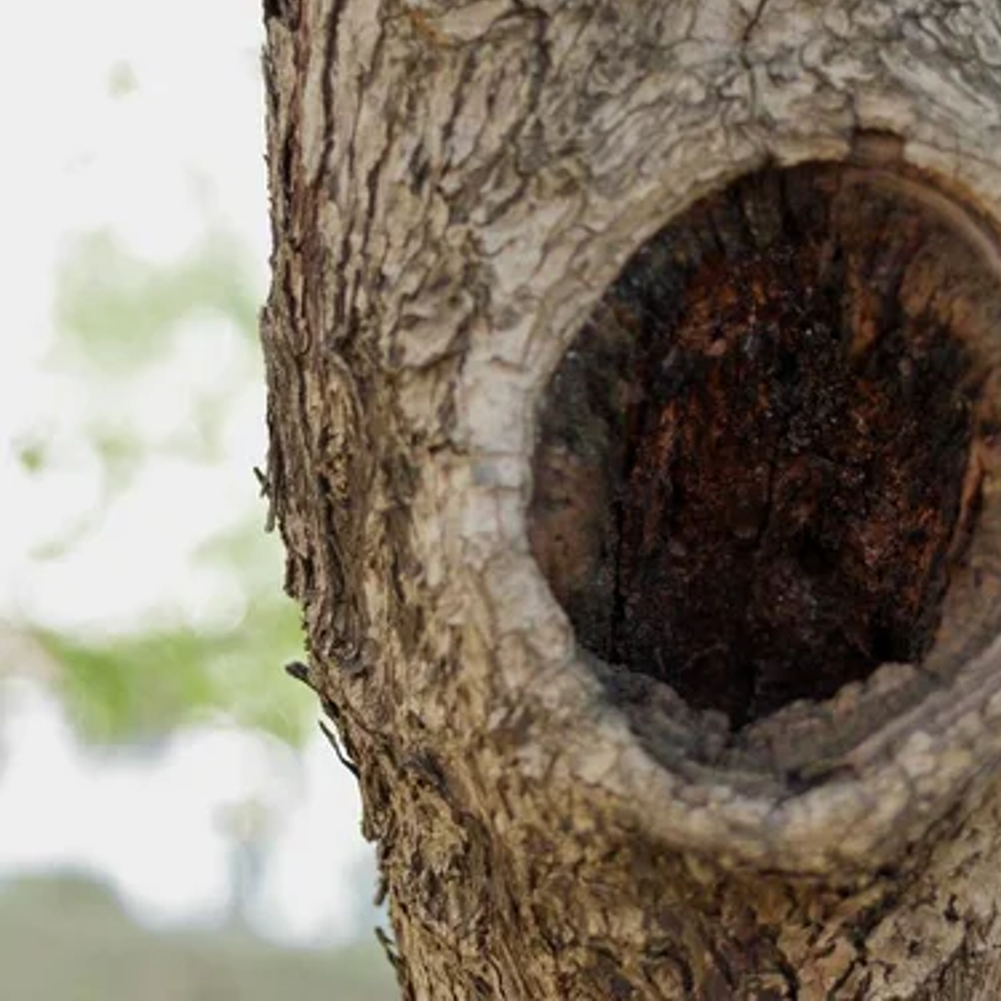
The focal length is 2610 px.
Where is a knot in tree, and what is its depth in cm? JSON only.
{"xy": [802, 449], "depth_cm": 60.9}
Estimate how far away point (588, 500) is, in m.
0.571
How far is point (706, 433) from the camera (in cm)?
60.7
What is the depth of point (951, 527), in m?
0.587
